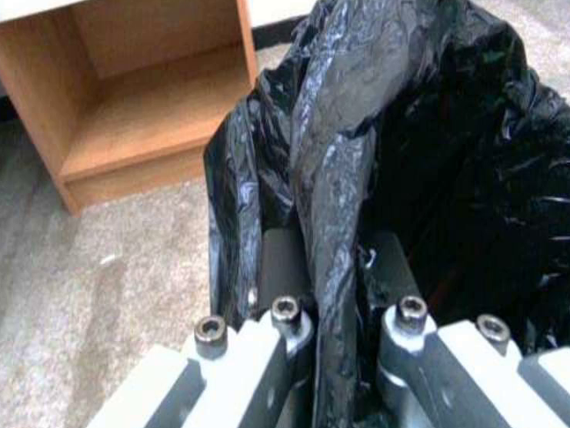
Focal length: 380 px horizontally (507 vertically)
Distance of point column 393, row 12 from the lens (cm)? 11.2 centimetres
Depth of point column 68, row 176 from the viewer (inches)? 26.9 inches
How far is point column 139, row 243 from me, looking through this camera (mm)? 647 millimetres
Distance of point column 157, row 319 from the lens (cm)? 54.9 centimetres
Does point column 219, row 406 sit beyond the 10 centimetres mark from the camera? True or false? false
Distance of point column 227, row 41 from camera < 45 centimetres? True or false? false
